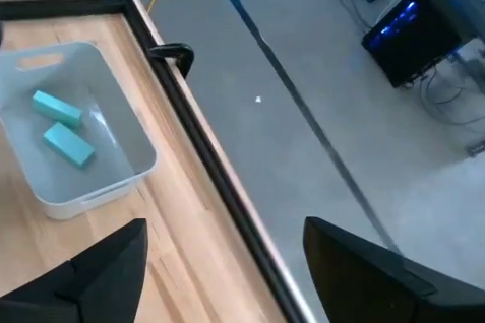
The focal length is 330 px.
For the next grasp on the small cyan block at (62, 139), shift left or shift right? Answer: For the small cyan block at (62, 139), it's left.
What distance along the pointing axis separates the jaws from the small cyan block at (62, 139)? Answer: 312 mm along the approach axis.
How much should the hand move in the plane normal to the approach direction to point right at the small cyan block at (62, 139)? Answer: It's 186 mm to the left and 51 mm down in the gripper's frame.
